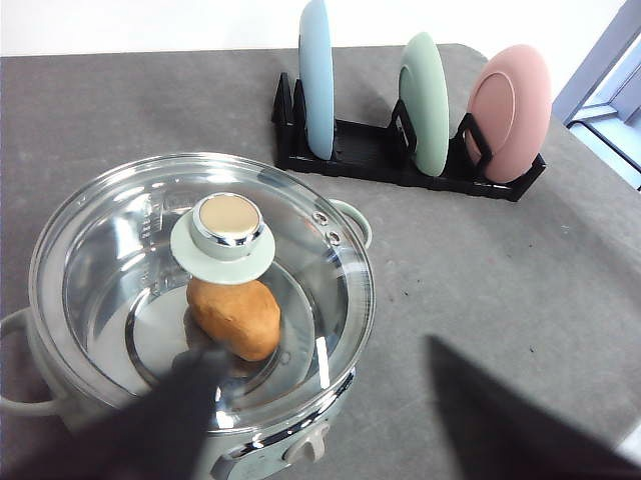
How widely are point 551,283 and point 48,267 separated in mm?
612

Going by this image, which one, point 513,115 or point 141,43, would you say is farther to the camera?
point 141,43

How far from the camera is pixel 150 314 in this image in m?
0.414

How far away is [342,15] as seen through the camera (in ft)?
2.914

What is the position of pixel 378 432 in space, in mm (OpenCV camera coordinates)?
(43, 187, 441)

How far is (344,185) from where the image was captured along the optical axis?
2.177 ft

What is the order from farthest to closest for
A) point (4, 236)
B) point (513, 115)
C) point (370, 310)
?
point (513, 115), point (4, 236), point (370, 310)

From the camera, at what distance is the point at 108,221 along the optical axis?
1.190 feet

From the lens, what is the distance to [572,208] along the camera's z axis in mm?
799

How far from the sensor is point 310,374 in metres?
0.325

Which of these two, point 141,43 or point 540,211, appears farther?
point 540,211

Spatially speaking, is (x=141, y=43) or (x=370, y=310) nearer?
(x=370, y=310)

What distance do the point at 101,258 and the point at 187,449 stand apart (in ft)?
1.031

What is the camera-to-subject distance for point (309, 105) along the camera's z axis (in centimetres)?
55.3

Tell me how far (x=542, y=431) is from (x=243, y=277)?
246mm

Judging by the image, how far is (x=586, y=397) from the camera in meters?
0.539

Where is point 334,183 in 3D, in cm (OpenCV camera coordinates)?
(0.1, -8.2, 66.1)

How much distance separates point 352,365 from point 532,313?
376 mm

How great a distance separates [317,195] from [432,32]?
801 mm

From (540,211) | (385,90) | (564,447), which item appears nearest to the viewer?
(564,447)

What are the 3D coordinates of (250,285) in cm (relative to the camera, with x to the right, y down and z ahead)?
(-6.8, 3.8, 37.4)

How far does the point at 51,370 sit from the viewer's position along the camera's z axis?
0.890 ft

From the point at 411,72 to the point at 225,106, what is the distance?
0.936 ft
